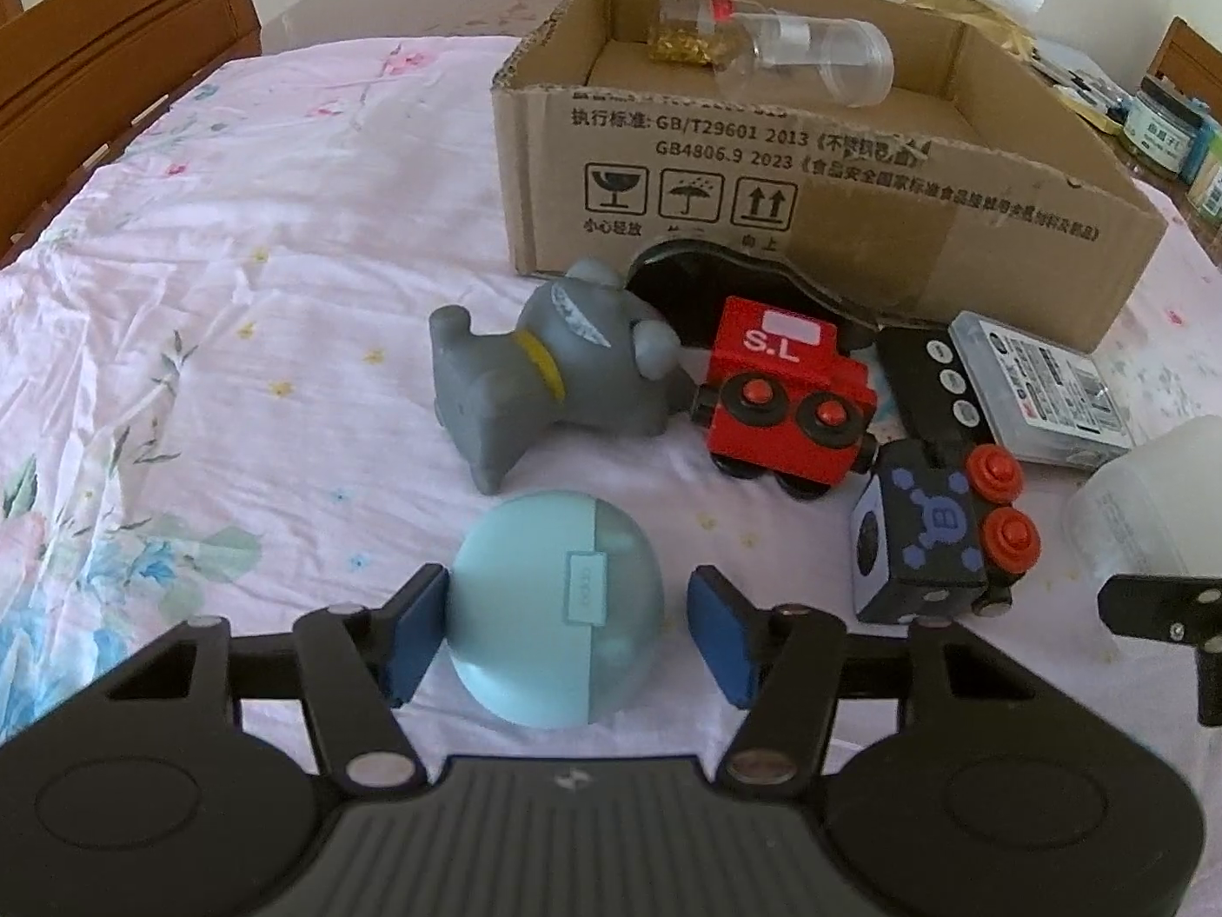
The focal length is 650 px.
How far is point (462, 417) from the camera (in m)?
0.167
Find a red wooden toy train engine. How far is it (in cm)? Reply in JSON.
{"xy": [784, 404], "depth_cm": 16.6}
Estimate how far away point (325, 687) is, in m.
0.075
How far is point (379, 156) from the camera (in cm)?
28.5
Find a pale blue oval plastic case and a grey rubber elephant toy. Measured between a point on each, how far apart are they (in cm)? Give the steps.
Pale blue oval plastic case: at (557, 604), depth ≈ 13.4 cm
Grey rubber elephant toy: at (590, 354), depth ≈ 16.6 cm
Offset across the image ≈ 5.7 cm
Depth offset = 16.6 − 13.4 = 3.2 cm
Total distance = √(offset across the image² + depth offset²) = √(5.7² + 3.2²) = 6.5 cm
